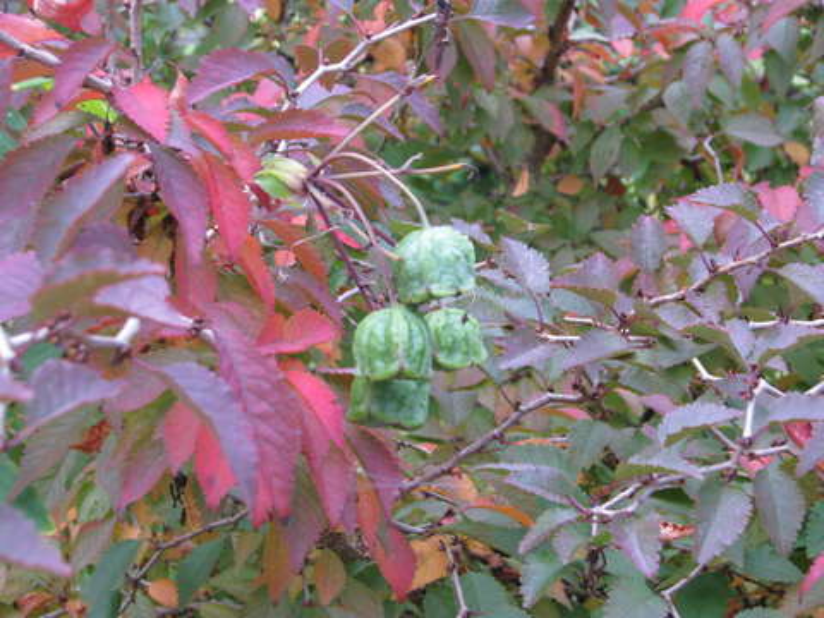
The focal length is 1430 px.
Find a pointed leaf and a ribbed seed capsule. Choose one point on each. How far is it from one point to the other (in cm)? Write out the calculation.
Pointed leaf: at (78, 205), depth ≈ 35.0 cm
Ribbed seed capsule: at (433, 265), depth ≈ 37.4 cm
Gap across the image ≈ 8.9 cm
Depth gap = 37.4 - 35.0 = 2.4 cm
Distance = √(gap across the image² + depth gap²) = √(8.9² + 2.4²) = 9.2 cm
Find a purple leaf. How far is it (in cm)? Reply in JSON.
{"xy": [263, 414], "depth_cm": 34.9}
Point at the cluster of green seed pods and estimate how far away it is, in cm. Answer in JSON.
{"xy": [414, 335], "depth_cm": 37.4}
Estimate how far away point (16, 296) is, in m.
0.336
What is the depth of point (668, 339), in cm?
47.6
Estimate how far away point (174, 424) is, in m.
0.372
